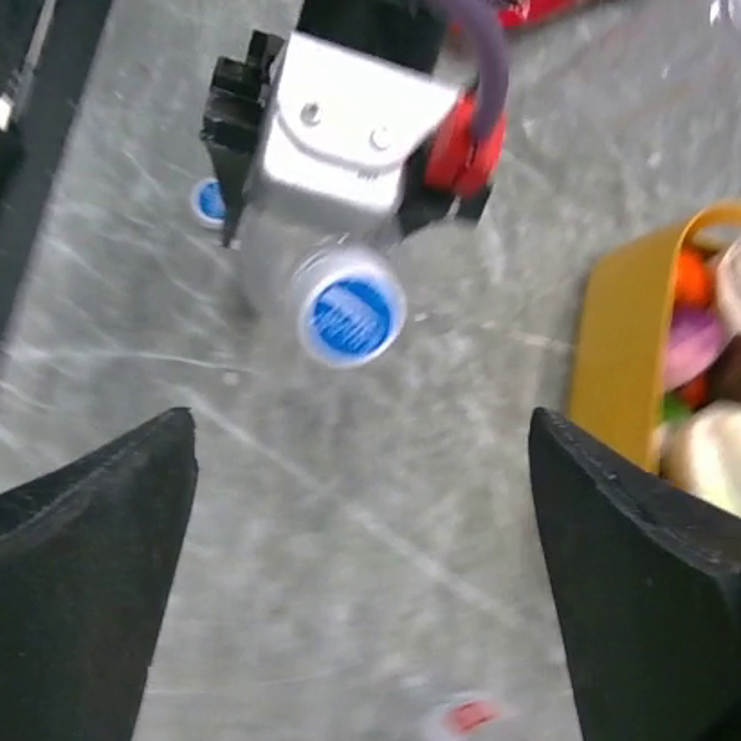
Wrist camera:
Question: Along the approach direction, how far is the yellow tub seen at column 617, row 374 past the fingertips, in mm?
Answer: 212 mm

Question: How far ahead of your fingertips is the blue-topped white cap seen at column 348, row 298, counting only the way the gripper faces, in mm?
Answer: 54 mm

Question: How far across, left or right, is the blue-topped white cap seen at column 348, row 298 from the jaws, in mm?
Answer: 5 mm left

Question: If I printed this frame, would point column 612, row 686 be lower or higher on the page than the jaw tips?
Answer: lower

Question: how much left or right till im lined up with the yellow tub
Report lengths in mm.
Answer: 163 mm right

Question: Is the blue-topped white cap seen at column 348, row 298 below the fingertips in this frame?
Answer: no

